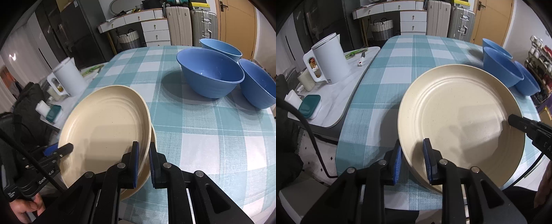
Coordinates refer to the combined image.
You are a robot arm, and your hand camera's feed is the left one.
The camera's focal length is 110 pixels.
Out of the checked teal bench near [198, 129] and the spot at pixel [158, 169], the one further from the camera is the checked teal bench near [198, 129].
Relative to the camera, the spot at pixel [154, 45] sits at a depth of 124.2 cm.
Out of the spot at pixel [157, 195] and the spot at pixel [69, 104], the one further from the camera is the spot at pixel [69, 104].
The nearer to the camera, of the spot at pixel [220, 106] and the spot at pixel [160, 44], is the spot at pixel [220, 106].
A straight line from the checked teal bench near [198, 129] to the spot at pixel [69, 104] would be 64.9 cm long.
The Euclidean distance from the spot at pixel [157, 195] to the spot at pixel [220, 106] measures 23.6 cm.
